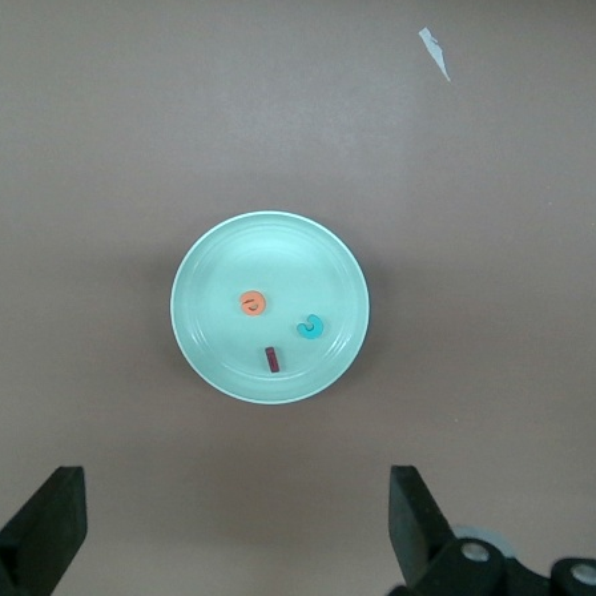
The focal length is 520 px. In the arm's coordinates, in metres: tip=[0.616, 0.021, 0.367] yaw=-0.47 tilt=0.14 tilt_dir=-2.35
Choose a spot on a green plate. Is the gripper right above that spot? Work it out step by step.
Green plate: at (281, 256)
Spot straight below the gripper: (276, 263)
Gap right in the picture ≈ 0.005 m
Gap up in the picture ≈ 0.008 m
Picture right, in the arm's axes = (cos(yaw), sin(yaw)) = (cos(-0.47), sin(-0.47)) = (0.892, -0.453)
Picture up, in the arm's axes = (-sin(yaw), cos(yaw)) = (0.453, 0.892)
Move = gap right * picture right + gap up * picture up = 0.005 * (0.892, -0.453) + 0.008 * (0.453, 0.892) = (0.008, 0.005) m
Goal = tip + move = (0.616, 0.021) + (0.008, 0.005) = (0.624, 0.026) m
Length of the move = sqrt(0.008^2 + 0.005^2) = 0.009 m
Lined up (within 0.02 m)? 0.009 < 0.02, so yes
